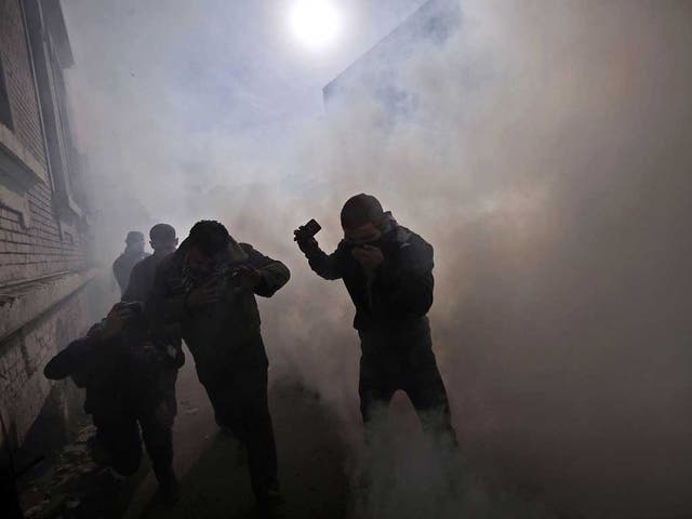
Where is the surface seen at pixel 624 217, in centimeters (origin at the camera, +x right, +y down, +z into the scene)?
(296, -44, 404)

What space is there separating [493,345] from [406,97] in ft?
15.6

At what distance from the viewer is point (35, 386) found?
339 centimetres

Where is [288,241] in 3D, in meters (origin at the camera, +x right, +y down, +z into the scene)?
(-1.14, -0.35, 7.51)

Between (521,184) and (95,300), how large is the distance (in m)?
9.81

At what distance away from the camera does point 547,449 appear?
8.87 feet

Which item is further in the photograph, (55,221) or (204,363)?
(55,221)

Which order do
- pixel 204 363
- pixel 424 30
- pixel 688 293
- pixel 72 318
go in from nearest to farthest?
pixel 204 363
pixel 688 293
pixel 72 318
pixel 424 30

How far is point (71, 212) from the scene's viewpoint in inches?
285

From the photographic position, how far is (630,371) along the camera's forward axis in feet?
10.9

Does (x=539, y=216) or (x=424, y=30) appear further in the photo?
(x=424, y=30)

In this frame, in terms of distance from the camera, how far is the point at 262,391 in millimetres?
2408

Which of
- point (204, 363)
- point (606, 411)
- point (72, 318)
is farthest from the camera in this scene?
point (72, 318)

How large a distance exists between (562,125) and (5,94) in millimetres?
6621

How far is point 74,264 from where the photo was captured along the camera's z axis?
779 centimetres

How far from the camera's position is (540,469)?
8.30 feet

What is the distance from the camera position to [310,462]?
2988mm

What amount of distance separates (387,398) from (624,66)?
4.30 m

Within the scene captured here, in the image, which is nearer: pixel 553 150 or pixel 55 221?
pixel 553 150

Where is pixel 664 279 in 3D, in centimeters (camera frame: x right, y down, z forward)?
(311, 20, 371)

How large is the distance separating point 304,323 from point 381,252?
3.46 metres

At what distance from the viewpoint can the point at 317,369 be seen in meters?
4.43

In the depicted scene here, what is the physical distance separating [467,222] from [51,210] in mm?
6538
